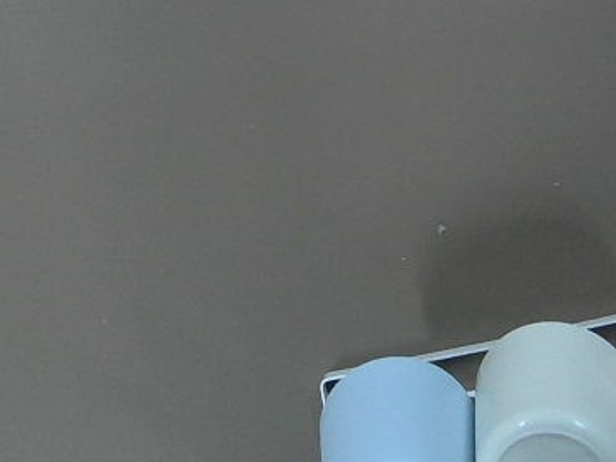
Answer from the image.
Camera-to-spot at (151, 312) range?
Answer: 48.0 cm
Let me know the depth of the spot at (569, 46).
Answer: 43.7 cm
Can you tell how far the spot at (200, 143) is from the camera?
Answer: 47.0 cm
